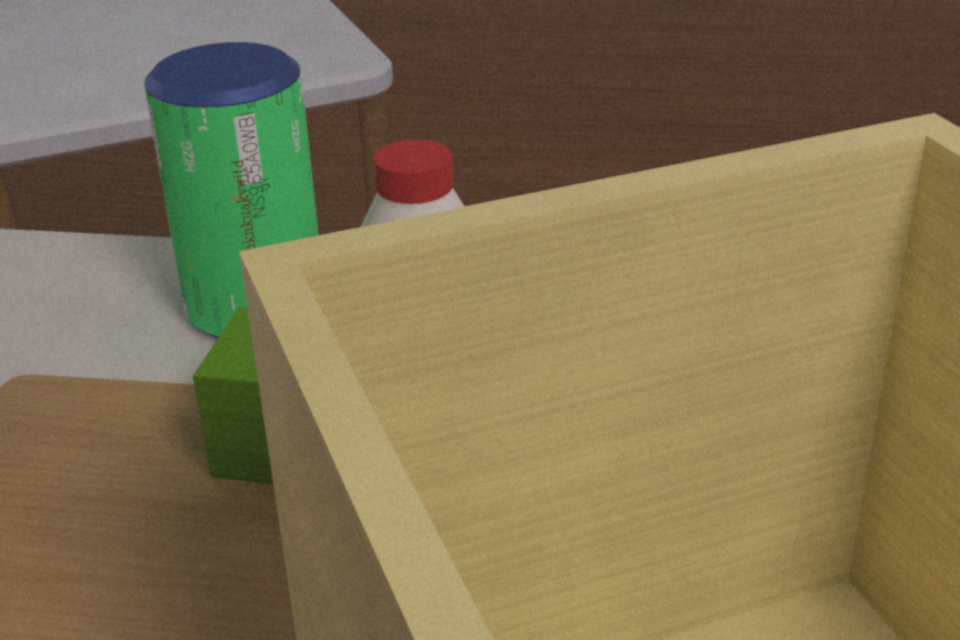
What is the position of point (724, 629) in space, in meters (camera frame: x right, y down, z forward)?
(0.081, 0.103, 0.423)

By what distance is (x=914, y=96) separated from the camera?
2.343 m

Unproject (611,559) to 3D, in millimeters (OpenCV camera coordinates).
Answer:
(40, 73, 392)

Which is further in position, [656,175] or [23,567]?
[23,567]

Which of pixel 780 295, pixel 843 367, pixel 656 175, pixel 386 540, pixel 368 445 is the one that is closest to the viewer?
pixel 386 540

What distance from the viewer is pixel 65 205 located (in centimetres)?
206.4

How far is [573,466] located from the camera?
366mm

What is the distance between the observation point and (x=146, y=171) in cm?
216.3

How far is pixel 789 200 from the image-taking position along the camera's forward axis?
1.131 ft

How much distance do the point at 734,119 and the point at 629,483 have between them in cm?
198.6

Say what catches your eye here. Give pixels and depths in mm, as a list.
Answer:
- can [229,166]: 533 mm

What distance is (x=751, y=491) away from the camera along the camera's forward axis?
39.9 cm

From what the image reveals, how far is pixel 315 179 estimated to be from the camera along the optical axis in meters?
2.119

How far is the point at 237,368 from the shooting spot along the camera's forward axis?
1.570 feet

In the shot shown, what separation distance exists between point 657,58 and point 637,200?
228.5cm

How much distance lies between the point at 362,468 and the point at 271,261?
0.271 feet

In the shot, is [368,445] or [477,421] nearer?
[368,445]

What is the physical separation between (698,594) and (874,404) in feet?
0.273
